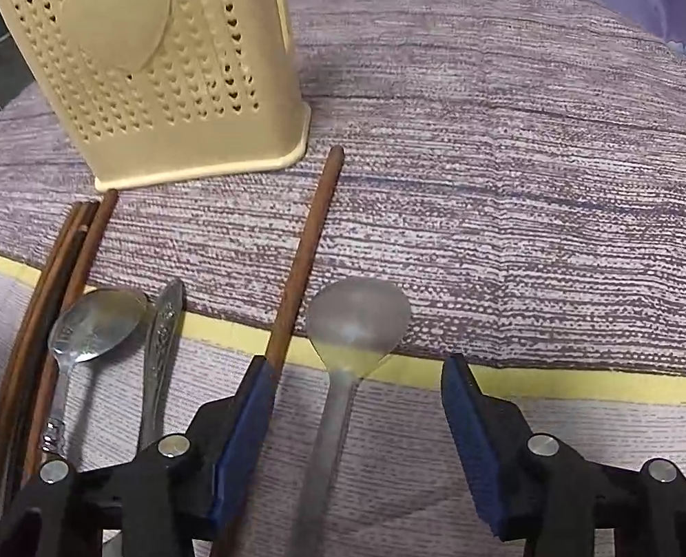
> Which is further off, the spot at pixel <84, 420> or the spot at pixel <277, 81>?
the spot at pixel <277, 81>
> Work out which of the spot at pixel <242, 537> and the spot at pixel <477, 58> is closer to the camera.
the spot at pixel <242, 537>
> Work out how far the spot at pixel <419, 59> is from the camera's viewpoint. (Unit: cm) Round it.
~27 cm
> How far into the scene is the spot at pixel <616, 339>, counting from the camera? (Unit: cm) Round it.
~13 cm
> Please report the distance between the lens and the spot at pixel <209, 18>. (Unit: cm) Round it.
~14 cm
